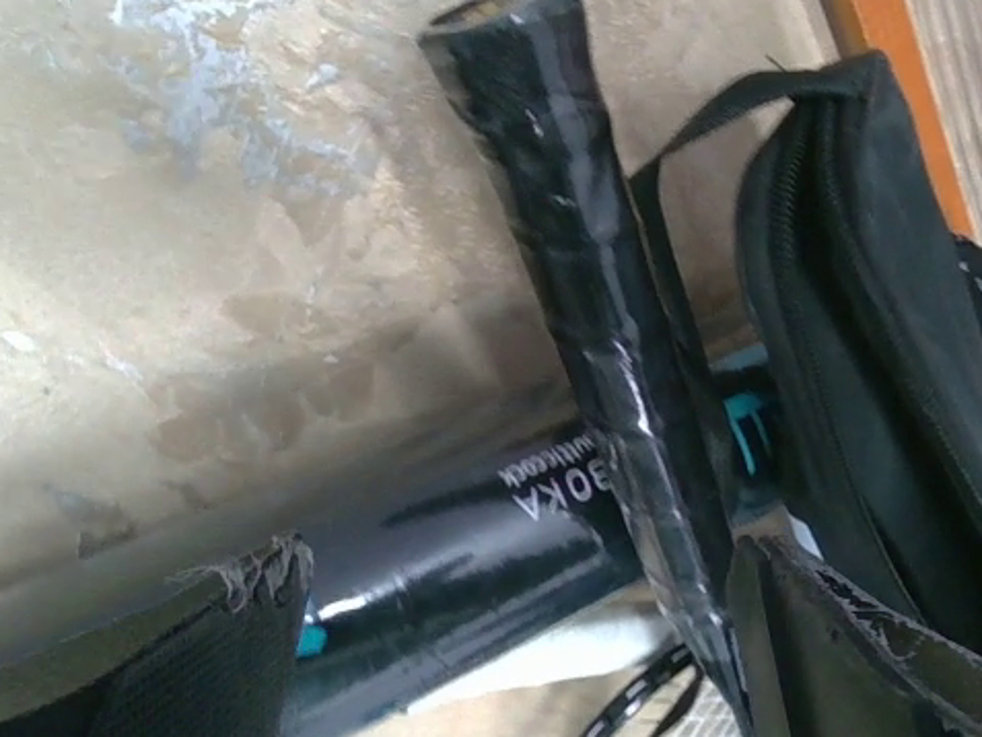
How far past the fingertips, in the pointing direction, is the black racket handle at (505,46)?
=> Approx. 2.5 inches
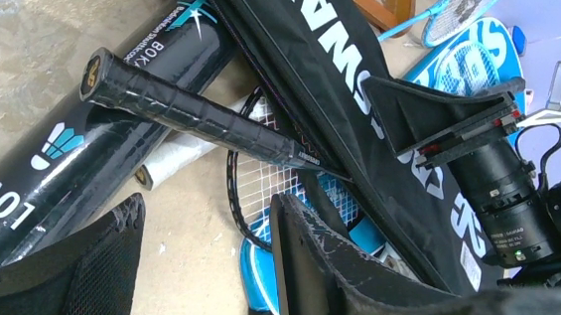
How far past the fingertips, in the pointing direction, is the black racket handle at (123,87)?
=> Approx. 3.2 inches
